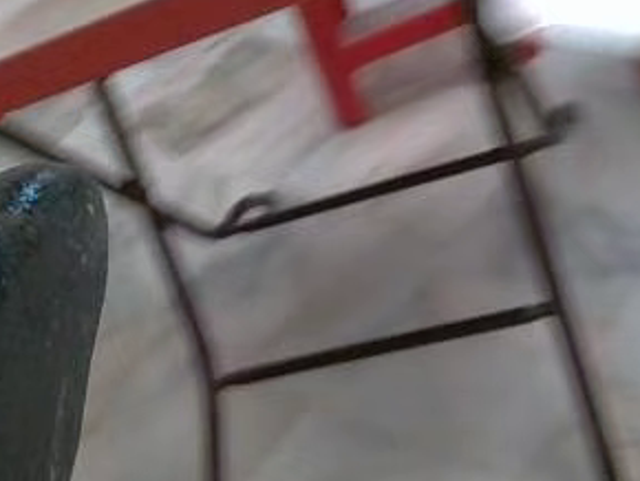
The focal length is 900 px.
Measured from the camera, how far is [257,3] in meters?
0.253

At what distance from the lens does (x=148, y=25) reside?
25.9cm

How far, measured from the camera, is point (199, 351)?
3.021 ft

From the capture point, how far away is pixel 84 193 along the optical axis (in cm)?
9.2

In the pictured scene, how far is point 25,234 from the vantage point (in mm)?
74

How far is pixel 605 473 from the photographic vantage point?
0.788 meters

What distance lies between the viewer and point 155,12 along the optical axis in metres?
0.256

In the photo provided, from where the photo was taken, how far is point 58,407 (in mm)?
80
